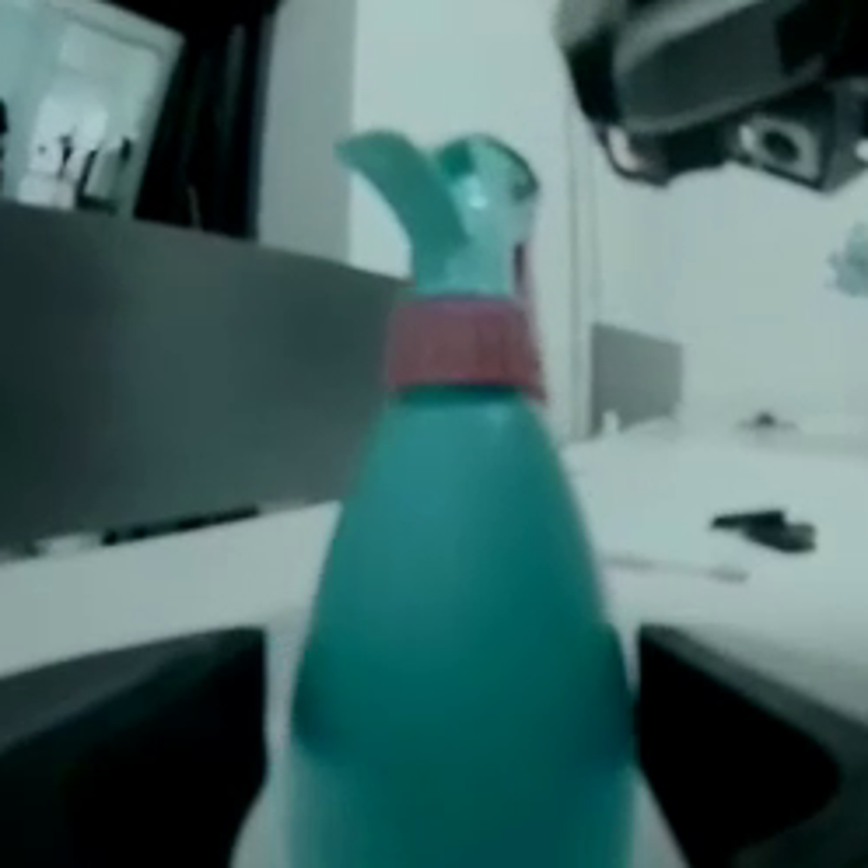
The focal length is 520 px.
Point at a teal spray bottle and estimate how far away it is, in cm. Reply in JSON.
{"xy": [453, 740], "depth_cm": 6.7}
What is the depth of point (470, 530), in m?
0.077
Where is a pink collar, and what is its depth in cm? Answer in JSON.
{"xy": [463, 341], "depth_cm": 8.8}
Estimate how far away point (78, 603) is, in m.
0.259
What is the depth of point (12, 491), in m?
0.293
